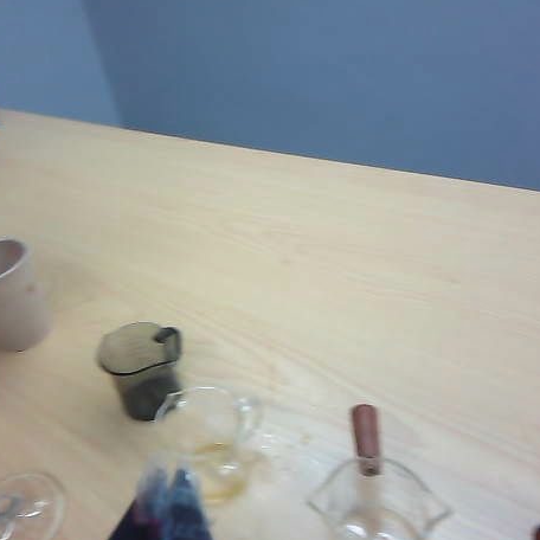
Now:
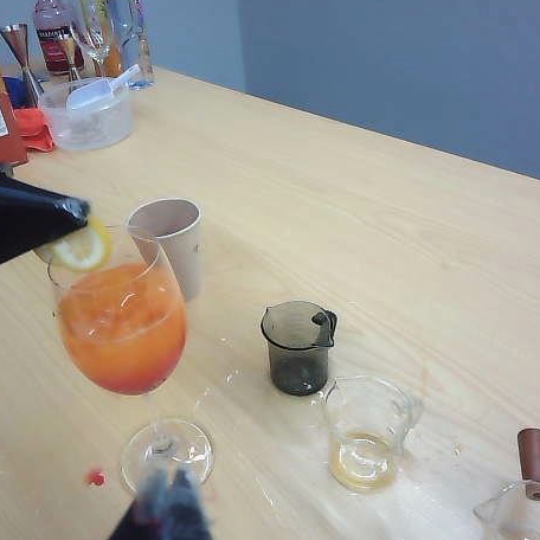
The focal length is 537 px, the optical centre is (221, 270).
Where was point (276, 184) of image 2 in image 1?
[126, 209]
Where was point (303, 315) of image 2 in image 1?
[144, 337]
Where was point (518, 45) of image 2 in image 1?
[352, 47]
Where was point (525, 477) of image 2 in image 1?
[359, 455]
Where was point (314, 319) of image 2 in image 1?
[155, 338]
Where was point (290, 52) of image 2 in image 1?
[152, 80]
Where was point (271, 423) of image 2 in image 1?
[124, 455]
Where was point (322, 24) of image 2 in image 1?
[176, 49]
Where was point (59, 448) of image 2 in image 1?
out of view
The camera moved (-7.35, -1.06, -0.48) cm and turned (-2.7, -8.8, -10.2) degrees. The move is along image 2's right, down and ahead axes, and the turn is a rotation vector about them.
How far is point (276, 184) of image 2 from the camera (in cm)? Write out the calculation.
In image 1: (126, 209)
Lens distortion: small
Without the rotation = (126, 209) rotated by (2.7, 8.8, 10.2) degrees = (223, 176)
Shift in x = 223 − 276 = -53 px
Pixels from centre = 223 − 221 = 2 px
Depth = (focal length × move right − pixels from centre × move ahead) / shift = (537 × (-7.35) − 2 × (-0.48)) / (-53) = (-3946.95 − (-0.96)) / (-53) = -3945.99 / (-53) = 74.5 cm
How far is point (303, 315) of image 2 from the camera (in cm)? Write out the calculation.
In image 1: (144, 337)
Lens distortion: small
Without the rotation = (144, 337) rotated by (2.7, 8.8, 10.2) degrees = (219, 304)
Shift in x = 219 − 303 = -84 px
Pixels from centre = 219 − 221 = -2 px
Depth = (focal length × move right − pixels from centre × move ahead) / shift = (537 × (-7.35) − (-2) × (-0.48)) / (-84) = (-3946.95 − 0.96) / (-84) = -3947.91 / (-84) = 47.0 cm
